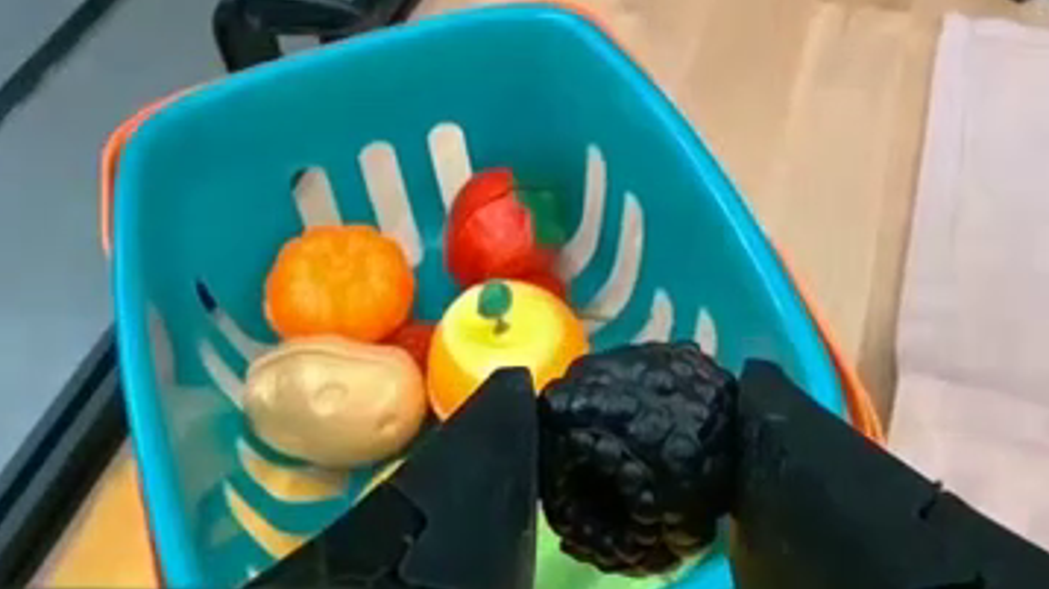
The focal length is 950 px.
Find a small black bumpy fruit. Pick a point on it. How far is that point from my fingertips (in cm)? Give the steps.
Where the fingertips would meet: at (633, 413), depth ≈ 11.0 cm
Small black bumpy fruit: at (637, 429), depth ≈ 9.5 cm
Forward = object depth - fingertip depth = 9.5 - 11.0 = -1.5 cm
Right of the fingertips ≈ -0.1 cm
Down from the fingertips ≈ -0.1 cm
Distance = √(forward² + right² + down²) = √((-1.5)² + (-0.1)² + (-0.1)²) = 1.5 cm
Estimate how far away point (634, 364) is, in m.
0.101
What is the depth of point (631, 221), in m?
0.317
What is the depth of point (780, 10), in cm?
46.3
